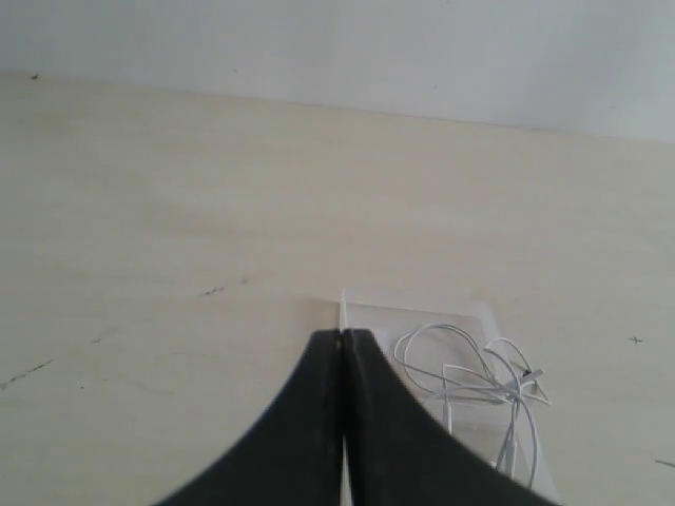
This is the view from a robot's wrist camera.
<question>Give me the range from the camera to the spot at x=388, y=234. [cm]</question>
<answer>46.1 cm.</answer>
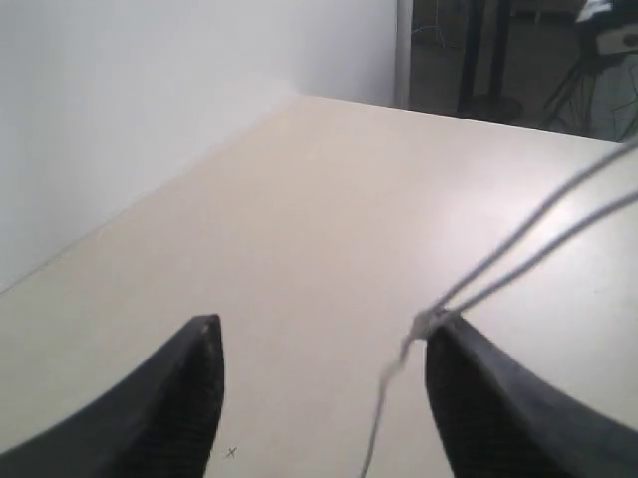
<question>Give me the range from the camera to the spot at x=449, y=138. [cm]</question>
<answer>86.5 cm.</answer>
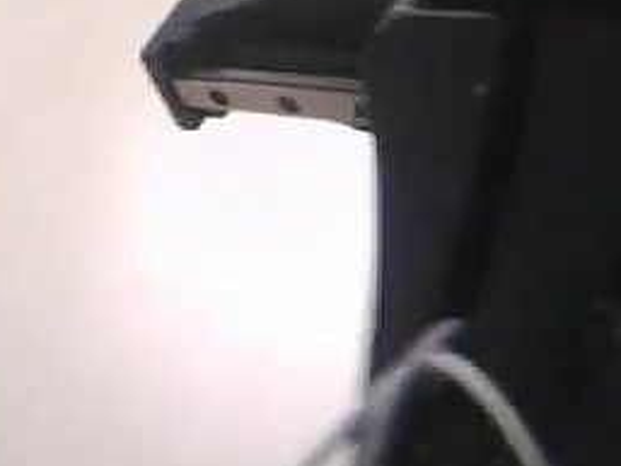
<question>Give me the range from the camera to the spot at x=182, y=216. [cm]</question>
<answer>67.1 cm.</answer>
